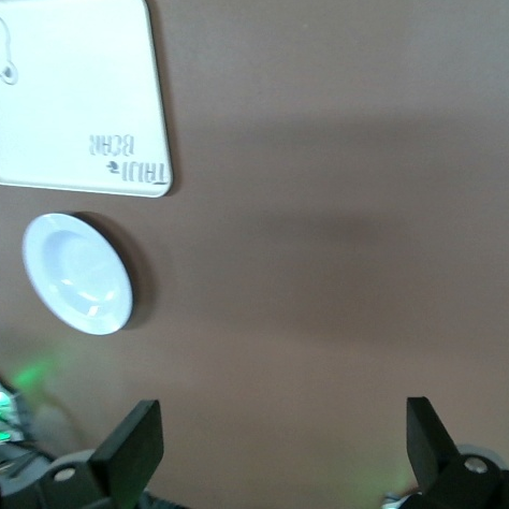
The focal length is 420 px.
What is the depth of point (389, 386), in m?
0.59
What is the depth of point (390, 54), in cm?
43.3
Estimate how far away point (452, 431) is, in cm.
58.3
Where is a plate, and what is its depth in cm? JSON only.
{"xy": [75, 270], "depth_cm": 71.7}
